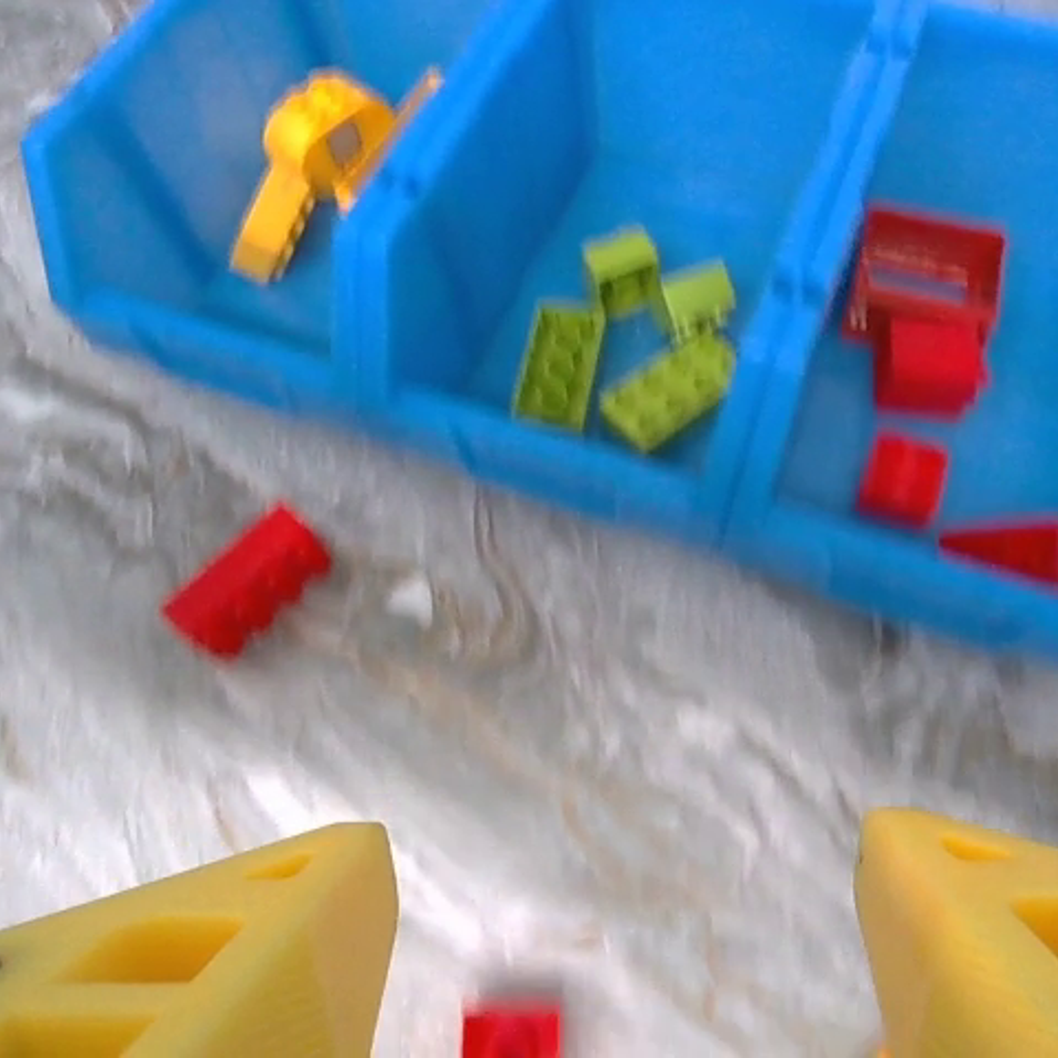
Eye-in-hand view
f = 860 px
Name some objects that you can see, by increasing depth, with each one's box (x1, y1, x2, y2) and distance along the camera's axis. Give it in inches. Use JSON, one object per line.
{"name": "red toy brick", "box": [163, 505, 331, 657], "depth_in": 13.2}
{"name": "red toy brick", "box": [857, 432, 948, 529], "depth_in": 14.0}
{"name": "red toy brick", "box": [875, 315, 987, 419], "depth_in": 14.6}
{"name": "blue plastic bin", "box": [24, 0, 489, 419], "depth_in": 14.9}
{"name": "green toy brick", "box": [600, 333, 736, 454], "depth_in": 14.9}
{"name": "green toy brick", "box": [511, 302, 606, 432], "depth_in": 15.0}
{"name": "green toy brick", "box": [657, 260, 736, 344], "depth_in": 15.2}
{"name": "green toy brick", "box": [584, 227, 661, 320], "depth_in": 15.6}
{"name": "red toy brick", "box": [842, 207, 1007, 344], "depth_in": 16.0}
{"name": "blue plastic bin", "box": [339, 0, 879, 544], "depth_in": 17.0}
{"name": "yellow toy piece", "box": [231, 71, 441, 284], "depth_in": 17.1}

